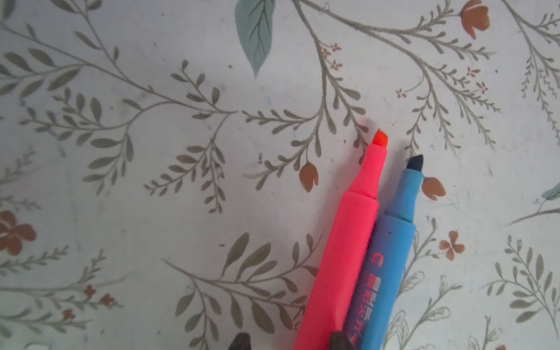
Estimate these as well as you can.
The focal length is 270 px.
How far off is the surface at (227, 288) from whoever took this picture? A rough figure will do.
approximately 10 centimetres
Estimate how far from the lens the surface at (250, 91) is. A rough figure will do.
approximately 11 centimetres
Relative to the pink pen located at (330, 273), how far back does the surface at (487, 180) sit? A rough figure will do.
approximately 2 centimetres
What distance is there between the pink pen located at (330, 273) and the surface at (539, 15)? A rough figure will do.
approximately 15 centimetres
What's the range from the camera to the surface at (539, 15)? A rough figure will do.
approximately 12 centimetres
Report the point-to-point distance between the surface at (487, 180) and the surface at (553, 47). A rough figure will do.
approximately 7 centimetres
